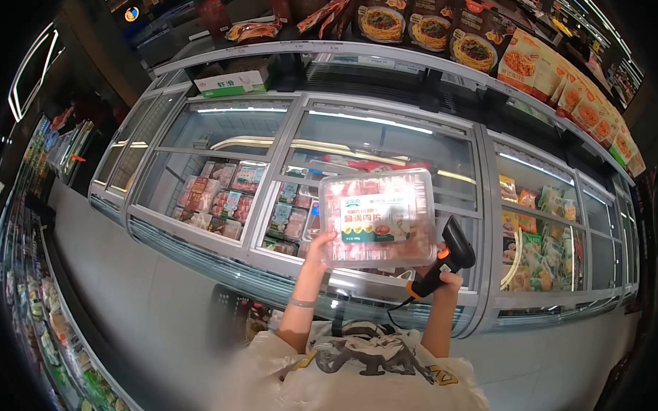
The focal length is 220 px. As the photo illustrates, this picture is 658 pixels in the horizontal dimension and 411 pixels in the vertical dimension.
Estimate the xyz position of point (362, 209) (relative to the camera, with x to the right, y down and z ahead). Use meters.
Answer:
(0.060, 0.008, 0.401)

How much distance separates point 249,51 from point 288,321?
0.838 m

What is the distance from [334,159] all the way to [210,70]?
78.4cm

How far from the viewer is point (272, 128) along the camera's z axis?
1.031 meters

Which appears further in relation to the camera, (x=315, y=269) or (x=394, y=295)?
(x=394, y=295)

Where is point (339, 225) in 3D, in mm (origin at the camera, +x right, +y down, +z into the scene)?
(20, 38, 412)

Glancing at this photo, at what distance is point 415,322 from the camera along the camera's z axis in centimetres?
58.9

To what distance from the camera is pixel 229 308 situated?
1047 mm

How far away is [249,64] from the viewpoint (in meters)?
0.880

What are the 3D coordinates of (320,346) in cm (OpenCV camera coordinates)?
(-1.5, 22.7, 30.8)

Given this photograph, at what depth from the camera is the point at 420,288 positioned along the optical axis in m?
0.389

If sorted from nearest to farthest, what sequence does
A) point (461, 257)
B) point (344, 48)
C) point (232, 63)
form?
point (461, 257) → point (344, 48) → point (232, 63)

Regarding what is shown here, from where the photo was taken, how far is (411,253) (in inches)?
14.55

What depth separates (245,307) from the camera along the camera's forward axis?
1.168 metres

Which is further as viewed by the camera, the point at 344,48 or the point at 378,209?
the point at 344,48

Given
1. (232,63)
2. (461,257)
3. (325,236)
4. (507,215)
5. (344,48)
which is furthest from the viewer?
(232,63)

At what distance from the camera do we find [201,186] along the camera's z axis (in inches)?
40.45

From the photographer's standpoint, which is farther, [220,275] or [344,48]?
[220,275]

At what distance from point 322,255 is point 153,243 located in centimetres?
92.6

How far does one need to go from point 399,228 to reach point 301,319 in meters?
0.269

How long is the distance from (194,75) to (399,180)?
1.141 metres

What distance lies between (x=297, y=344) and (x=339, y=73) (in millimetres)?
994

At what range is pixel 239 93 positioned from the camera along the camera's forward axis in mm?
865
